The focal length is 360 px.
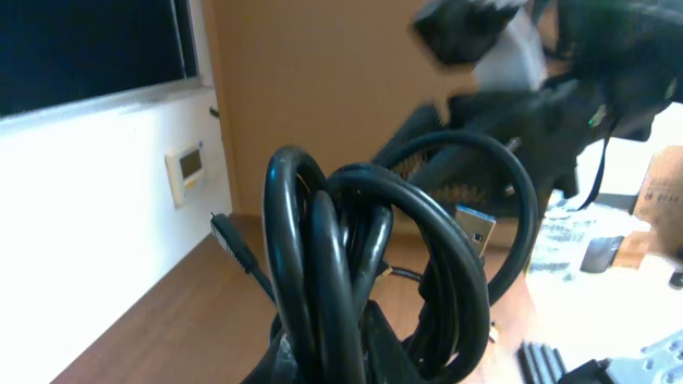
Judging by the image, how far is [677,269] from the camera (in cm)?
231.8

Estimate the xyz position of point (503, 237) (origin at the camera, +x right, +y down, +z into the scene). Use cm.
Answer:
(42.6, 12.0, 92.1)

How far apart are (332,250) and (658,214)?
10.561ft

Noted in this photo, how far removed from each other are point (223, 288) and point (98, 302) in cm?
22.6

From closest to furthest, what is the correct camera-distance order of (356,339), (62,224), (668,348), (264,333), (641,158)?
(356,339) < (668,348) < (62,224) < (264,333) < (641,158)

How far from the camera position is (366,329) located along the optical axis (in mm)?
76

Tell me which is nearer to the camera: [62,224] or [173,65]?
[62,224]

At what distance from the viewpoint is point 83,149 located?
1.910 ft

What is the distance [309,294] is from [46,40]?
0.722 metres

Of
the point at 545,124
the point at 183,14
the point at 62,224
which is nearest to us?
the point at 545,124

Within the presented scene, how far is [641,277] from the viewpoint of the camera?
2227 mm

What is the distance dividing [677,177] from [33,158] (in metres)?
3.207

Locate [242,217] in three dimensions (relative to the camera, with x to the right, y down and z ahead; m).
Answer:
(-0.299, 0.076, 1.072)

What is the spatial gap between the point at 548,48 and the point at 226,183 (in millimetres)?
931

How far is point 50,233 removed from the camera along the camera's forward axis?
1.774 feet

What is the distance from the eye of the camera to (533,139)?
0.616ft

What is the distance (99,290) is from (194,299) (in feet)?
0.562

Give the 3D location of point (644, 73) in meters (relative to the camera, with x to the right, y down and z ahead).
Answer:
(0.190, -0.074, 0.218)

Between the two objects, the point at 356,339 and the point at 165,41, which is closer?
the point at 356,339

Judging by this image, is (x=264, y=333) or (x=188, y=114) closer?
(x=264, y=333)

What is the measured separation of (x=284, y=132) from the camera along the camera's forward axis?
962 millimetres

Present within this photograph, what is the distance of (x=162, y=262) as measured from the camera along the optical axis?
797 millimetres

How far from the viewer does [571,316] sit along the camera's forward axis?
6.295 ft
